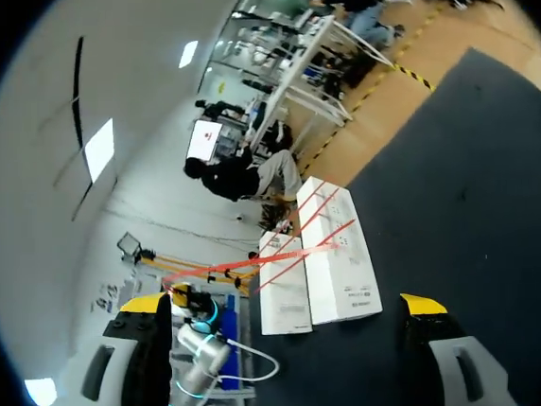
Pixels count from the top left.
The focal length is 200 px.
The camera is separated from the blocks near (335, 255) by 30 cm.
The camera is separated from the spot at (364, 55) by 160 cm.
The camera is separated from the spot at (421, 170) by 27 cm.
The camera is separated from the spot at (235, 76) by 477 cm.
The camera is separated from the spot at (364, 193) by 39 cm.
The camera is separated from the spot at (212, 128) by 229 cm.
